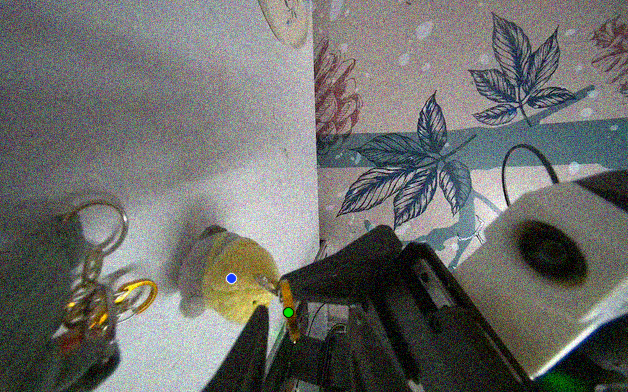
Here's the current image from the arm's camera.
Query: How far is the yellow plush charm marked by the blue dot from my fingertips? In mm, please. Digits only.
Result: 69
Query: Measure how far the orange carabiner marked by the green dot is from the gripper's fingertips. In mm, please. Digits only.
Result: 10
